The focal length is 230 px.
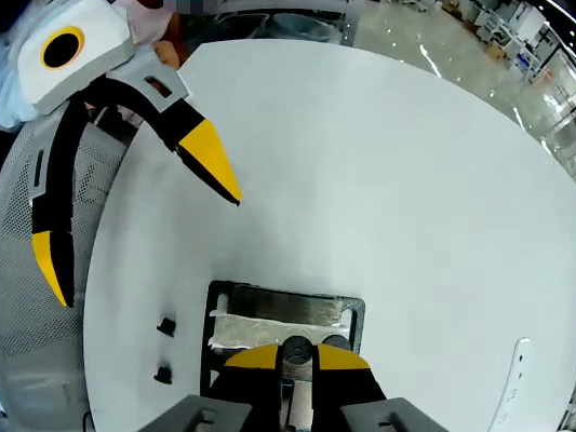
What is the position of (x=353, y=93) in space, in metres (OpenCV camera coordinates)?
(0.086, -0.166, 0.265)

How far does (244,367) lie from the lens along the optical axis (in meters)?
0.073

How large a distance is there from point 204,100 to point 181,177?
117 mm

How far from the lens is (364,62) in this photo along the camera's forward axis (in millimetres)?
294

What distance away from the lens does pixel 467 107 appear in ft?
0.909

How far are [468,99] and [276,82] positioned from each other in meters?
0.353

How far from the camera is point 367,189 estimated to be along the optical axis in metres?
0.219

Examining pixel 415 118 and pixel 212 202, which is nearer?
pixel 212 202

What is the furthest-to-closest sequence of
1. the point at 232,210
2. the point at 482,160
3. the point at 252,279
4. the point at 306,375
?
the point at 482,160, the point at 232,210, the point at 252,279, the point at 306,375

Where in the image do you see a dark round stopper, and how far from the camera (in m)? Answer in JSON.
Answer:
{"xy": [297, 351], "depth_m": 0.110}

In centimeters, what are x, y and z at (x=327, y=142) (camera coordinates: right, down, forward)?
(4.3, -8.1, 23.6)

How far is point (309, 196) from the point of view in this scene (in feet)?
0.708

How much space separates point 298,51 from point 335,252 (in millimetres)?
318

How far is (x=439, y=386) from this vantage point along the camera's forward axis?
151 mm

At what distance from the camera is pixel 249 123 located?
24.5 centimetres

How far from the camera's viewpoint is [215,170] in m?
0.113

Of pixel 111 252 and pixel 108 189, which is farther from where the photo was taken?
pixel 108 189

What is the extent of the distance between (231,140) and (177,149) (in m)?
0.135
